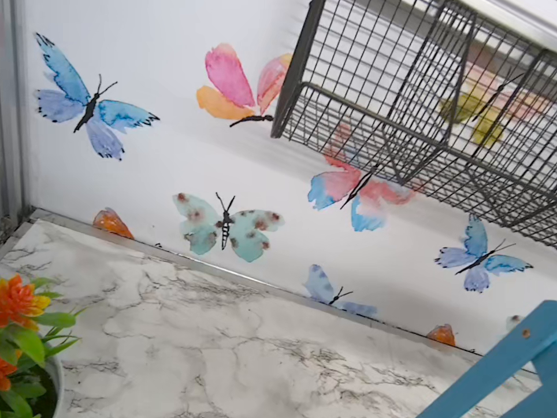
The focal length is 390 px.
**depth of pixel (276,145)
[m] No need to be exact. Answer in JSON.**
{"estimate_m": 0.48}

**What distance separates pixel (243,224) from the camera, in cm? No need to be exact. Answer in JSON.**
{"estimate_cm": 54}

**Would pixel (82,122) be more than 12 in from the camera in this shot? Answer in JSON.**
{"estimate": true}

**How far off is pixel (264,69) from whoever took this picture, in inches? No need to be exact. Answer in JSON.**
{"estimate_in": 17}

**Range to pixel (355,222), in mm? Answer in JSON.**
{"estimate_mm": 527}

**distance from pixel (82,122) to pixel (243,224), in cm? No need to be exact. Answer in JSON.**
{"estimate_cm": 23}

